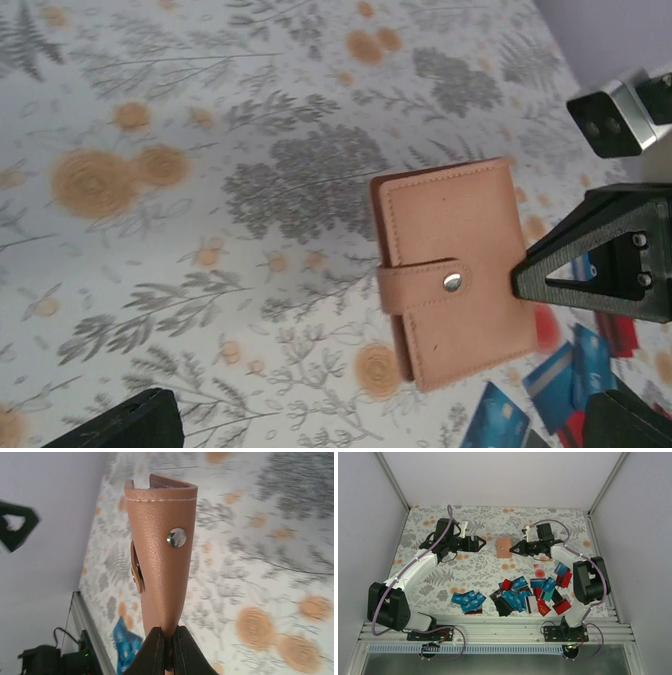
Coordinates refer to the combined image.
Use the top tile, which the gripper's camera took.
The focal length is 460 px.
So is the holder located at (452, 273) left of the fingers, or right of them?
right
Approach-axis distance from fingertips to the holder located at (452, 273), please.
about 4.9 in
